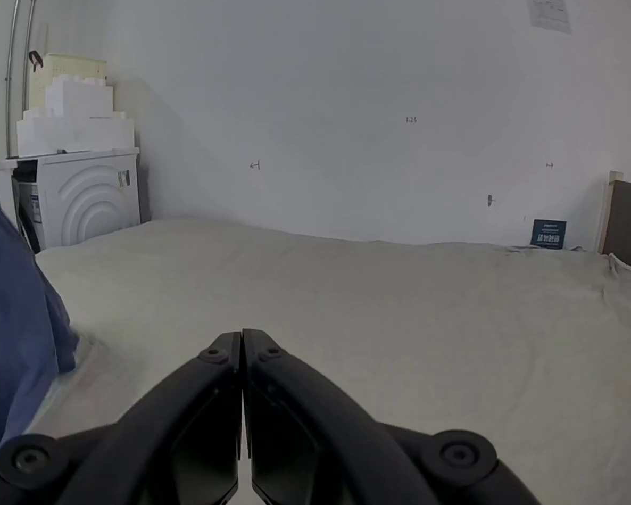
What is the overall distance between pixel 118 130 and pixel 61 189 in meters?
0.46

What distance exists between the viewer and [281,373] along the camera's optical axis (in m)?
0.08

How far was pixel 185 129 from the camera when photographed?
125.4 cm

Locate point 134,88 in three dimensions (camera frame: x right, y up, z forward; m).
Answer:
(-0.941, 0.865, 1.233)

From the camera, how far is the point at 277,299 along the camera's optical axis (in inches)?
26.91

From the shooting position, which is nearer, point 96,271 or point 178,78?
point 96,271

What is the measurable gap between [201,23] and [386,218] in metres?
1.23

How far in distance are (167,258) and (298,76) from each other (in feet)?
2.84

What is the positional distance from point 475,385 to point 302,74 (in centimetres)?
116.0

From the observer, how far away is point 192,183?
1.34 metres

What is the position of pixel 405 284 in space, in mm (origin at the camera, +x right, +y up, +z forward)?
(238, -89, 792)

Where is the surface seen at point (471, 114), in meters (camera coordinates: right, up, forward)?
(0.619, 0.485, 0.992)

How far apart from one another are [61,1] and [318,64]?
190.1cm

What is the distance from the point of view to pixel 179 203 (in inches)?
54.59

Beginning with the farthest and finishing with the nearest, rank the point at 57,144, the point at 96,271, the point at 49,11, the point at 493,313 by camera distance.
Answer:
the point at 49,11 > the point at 57,144 > the point at 96,271 > the point at 493,313

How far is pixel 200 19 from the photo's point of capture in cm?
105.3

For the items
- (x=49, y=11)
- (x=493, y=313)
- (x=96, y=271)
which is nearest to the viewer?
(x=493, y=313)

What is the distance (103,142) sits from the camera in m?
1.05

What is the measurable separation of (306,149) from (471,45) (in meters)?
0.81

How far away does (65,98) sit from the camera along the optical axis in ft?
2.58

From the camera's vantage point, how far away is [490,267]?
0.88 m

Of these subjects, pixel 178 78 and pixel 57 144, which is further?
pixel 178 78

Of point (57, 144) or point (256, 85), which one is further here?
point (256, 85)
